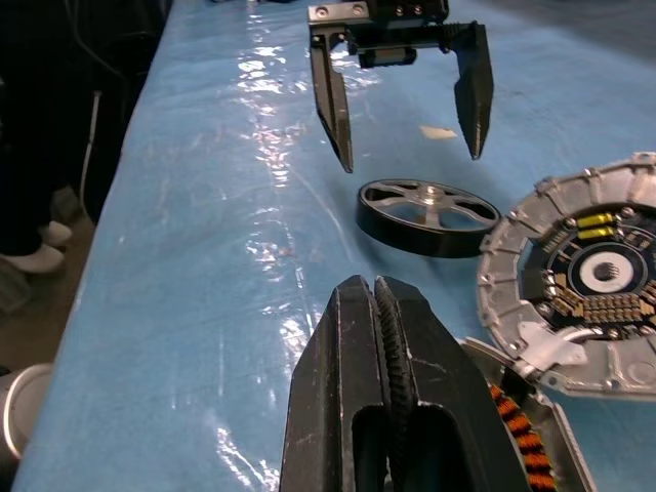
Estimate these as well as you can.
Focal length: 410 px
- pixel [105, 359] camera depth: 206 millimeters
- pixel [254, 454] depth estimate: 162 millimeters
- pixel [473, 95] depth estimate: 229 millimeters
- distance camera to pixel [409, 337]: 73 millimeters
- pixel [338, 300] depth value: 83 millimeters
